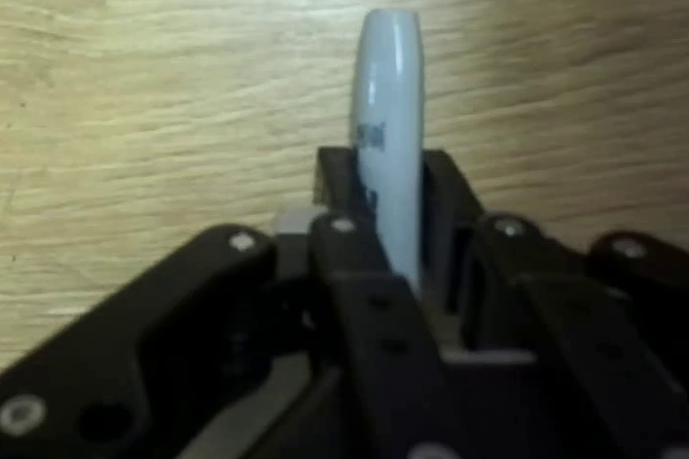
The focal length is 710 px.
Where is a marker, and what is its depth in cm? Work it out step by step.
Location: (390, 89)
Endpoints: (357, 152), (421, 152)
Size in pixels = 421 - 357 = 64 px
True size ≈ 1.4 cm
Distance = focal length × true size / size in pixels = 710 × 1.4 / 64 = 15.5 cm
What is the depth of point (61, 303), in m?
0.192
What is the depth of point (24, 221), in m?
0.191
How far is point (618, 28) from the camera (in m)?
0.171
